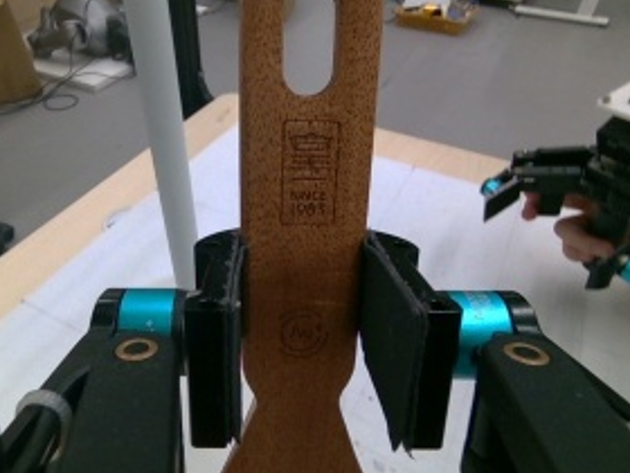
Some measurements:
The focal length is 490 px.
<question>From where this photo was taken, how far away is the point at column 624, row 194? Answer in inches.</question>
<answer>15.7</answer>
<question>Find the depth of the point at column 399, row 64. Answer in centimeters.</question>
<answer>248.4</answer>
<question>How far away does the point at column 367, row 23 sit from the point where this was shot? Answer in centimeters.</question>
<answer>9.3</answer>
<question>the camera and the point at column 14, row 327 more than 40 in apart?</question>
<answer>No.</answer>
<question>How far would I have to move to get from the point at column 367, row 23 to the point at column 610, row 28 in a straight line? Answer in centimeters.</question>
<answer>353.4</answer>
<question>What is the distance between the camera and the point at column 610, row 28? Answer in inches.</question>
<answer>118.3</answer>
